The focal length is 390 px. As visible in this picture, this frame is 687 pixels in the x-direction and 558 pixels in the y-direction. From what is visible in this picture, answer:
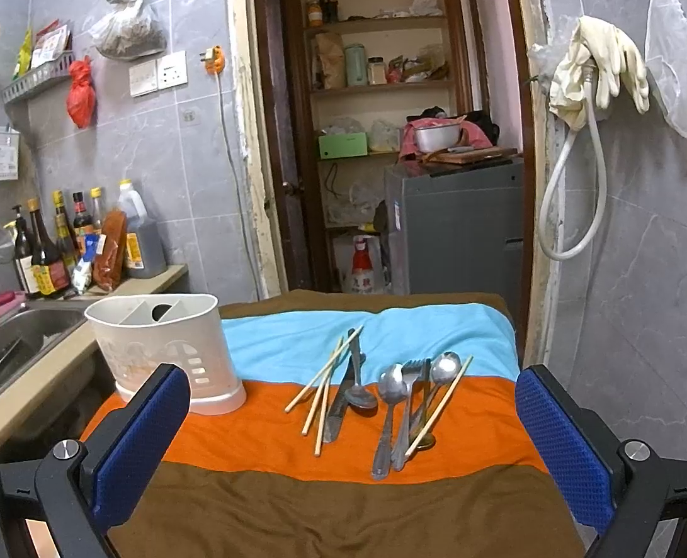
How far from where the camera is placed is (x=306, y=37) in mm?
1823

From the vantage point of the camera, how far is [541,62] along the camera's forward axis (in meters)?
0.651

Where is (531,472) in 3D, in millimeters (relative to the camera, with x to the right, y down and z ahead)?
(165, 174, 283)

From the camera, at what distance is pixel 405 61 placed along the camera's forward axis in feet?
6.215

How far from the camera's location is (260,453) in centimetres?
35.4

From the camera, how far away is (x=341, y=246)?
2239mm

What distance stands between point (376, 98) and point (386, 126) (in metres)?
0.178

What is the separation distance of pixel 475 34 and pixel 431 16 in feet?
0.926

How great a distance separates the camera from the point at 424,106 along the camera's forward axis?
199.5 cm

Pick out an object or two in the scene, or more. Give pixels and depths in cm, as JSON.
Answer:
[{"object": "knife", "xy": [340, 401], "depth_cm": 42.9}, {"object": "fork", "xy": [410, 375], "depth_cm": 43.9}]

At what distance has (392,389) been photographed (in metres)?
0.425

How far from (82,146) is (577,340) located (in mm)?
1518

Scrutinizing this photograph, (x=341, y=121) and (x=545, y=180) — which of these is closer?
(x=545, y=180)

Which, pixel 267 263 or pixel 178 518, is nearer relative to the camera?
pixel 178 518

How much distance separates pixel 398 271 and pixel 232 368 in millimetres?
1146

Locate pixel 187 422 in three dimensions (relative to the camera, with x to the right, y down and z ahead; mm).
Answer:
(-179, 168, 399)

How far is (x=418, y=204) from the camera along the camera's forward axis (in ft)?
4.011

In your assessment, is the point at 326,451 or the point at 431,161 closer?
the point at 326,451
